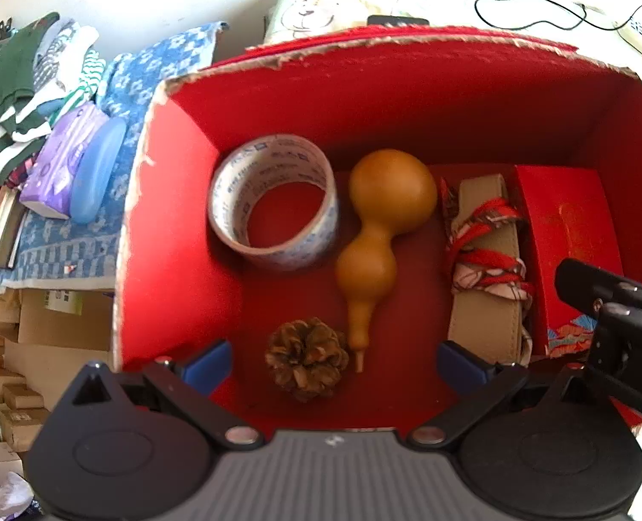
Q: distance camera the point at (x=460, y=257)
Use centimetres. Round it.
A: About 18 centimetres.
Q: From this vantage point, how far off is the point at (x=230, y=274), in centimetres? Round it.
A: Roughly 21 centimetres.
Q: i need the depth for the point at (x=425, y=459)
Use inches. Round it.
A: Roughly 2 inches.
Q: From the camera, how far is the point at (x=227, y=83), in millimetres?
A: Estimated at 140 millimetres.
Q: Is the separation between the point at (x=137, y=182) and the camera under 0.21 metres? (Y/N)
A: Y
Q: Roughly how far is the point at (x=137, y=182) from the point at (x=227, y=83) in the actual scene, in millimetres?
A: It comes to 68 millimetres.
